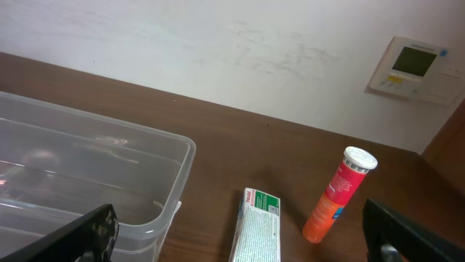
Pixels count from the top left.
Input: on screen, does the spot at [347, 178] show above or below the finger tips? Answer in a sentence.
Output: The spot at [347, 178] appears above the finger tips in the image.
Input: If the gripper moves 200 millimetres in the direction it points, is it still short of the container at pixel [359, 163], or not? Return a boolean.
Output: false
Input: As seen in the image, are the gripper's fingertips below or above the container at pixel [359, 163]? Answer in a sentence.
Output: The gripper's fingertips appear below the container at pixel [359, 163] in the image.
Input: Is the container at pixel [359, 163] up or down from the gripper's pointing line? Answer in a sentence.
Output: You'd move down.
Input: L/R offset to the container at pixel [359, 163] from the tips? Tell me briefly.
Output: Probably 132 millimetres right.
